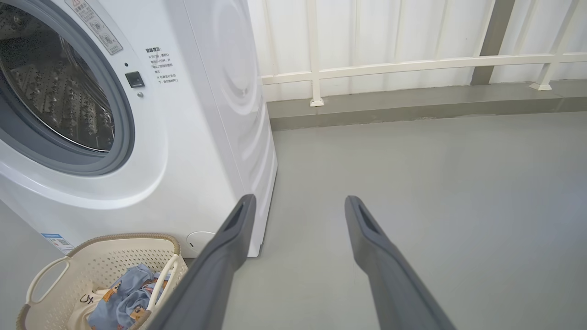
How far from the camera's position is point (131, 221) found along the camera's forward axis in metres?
0.49

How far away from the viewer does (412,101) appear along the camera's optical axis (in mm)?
1074

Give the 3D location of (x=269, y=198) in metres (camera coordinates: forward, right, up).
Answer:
(0.722, -0.077, -0.110)

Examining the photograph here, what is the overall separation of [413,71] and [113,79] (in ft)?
4.17

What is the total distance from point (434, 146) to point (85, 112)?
1101mm

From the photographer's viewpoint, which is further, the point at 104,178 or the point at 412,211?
the point at 412,211

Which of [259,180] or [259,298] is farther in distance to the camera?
[259,180]

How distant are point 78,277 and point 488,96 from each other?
158.8 centimetres

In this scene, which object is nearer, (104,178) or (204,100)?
(204,100)

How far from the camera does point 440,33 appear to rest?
96.4 centimetres

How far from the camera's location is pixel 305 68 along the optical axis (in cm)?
111.6

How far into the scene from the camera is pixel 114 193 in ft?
1.53

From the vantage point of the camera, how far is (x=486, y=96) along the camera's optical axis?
1023mm

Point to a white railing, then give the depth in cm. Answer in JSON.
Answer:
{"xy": [412, 63], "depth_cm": 103.5}

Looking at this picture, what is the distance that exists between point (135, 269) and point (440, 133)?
44.10 inches

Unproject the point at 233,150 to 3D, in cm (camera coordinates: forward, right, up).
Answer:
(44.0, -11.6, 2.7)

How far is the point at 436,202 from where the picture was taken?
64.0 cm

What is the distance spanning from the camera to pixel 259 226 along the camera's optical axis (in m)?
0.57
